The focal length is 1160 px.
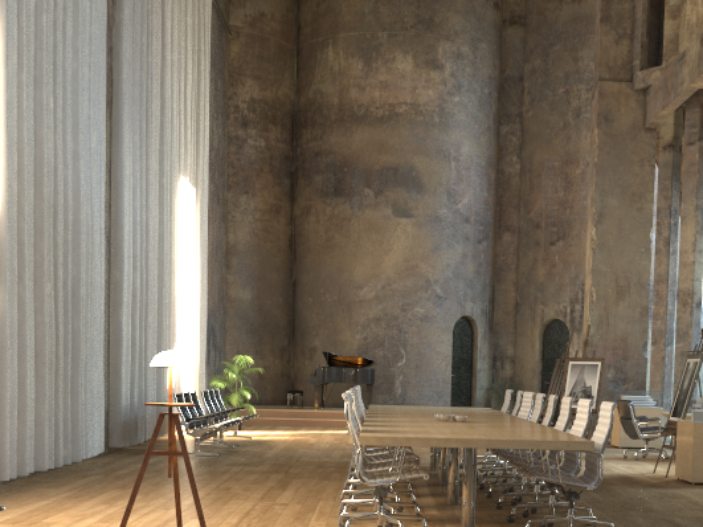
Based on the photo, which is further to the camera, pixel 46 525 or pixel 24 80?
pixel 24 80

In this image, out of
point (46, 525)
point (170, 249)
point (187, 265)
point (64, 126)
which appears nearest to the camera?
point (46, 525)

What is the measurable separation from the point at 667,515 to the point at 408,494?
7.55ft

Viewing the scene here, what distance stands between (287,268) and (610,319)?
34.2 ft

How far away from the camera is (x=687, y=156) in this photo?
66.8ft

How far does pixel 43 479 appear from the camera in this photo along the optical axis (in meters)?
12.0

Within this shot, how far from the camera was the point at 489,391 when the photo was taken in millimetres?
28877

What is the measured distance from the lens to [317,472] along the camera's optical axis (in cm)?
1360

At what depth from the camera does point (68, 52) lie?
44.2ft

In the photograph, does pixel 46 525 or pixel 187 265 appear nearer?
pixel 46 525

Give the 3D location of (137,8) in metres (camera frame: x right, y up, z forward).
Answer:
(-2.89, 3.41, 17.15)

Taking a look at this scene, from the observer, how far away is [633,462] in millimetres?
16211

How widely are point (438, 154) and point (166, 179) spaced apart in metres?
10.1

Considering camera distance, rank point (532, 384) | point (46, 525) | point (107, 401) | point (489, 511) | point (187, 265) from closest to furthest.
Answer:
point (46, 525), point (489, 511), point (107, 401), point (187, 265), point (532, 384)

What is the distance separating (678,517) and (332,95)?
65.3 feet

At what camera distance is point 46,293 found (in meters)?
12.6

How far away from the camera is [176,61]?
20.4 m

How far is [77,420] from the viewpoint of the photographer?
13452 mm

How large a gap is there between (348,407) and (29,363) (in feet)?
15.8

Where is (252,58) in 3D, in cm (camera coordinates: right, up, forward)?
(-225, 464, 2860)

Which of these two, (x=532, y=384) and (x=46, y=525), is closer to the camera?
(x=46, y=525)

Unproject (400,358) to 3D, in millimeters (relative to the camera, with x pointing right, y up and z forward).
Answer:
(1139, -2202, 27341)

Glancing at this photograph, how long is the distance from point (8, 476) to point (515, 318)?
19774 millimetres
